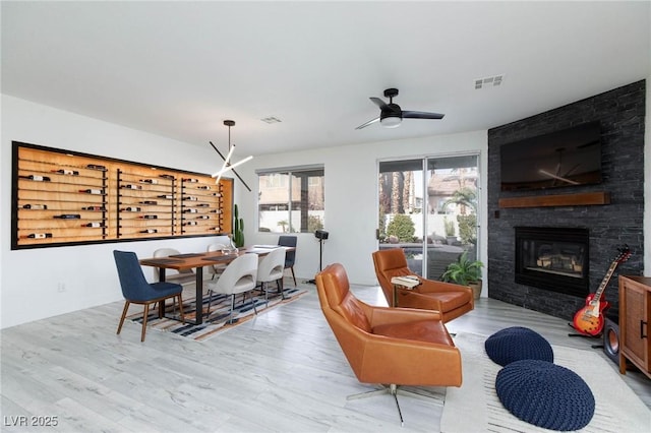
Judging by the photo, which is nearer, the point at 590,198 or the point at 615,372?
the point at 615,372

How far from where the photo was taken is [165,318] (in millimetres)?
3859

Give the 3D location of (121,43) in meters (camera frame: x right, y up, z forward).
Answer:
(-1.72, 1.46, 2.52)

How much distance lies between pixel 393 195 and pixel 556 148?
8.61 ft

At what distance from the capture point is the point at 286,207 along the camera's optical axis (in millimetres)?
7012

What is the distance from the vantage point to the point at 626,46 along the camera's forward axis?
8.45ft

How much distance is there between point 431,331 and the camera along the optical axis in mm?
2305

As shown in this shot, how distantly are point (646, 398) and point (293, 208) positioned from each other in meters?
5.85

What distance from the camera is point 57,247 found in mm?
4098

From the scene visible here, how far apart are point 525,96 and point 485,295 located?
3162 millimetres

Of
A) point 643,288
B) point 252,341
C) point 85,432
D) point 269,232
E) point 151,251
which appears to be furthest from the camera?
point 269,232

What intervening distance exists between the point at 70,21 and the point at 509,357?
4439mm

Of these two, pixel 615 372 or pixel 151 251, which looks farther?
pixel 151 251

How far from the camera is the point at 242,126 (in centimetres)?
485

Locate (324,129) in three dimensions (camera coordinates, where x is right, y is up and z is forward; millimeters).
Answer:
(-9, 1466, 5055)

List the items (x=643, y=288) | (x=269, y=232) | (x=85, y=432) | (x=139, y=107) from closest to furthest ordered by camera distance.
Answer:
1. (x=85, y=432)
2. (x=643, y=288)
3. (x=139, y=107)
4. (x=269, y=232)

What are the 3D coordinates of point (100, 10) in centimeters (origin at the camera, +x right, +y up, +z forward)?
(-160, 146, 213)

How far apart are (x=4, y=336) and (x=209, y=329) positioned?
2.18 meters

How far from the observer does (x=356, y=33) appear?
7.80 feet

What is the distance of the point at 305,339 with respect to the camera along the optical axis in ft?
10.7

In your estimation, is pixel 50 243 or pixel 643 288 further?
pixel 50 243

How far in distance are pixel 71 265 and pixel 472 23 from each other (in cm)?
552

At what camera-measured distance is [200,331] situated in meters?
3.45
